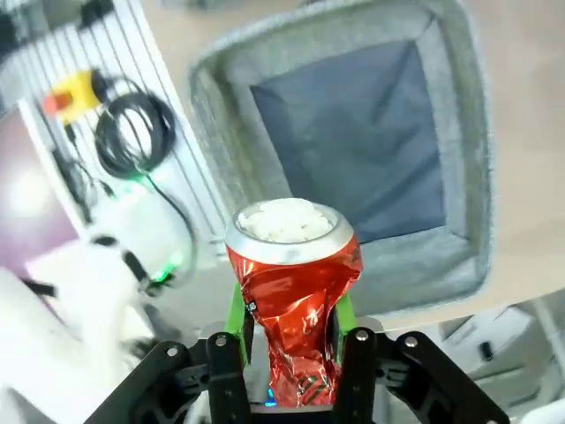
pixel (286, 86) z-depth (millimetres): 283
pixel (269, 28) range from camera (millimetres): 192
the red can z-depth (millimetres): 115
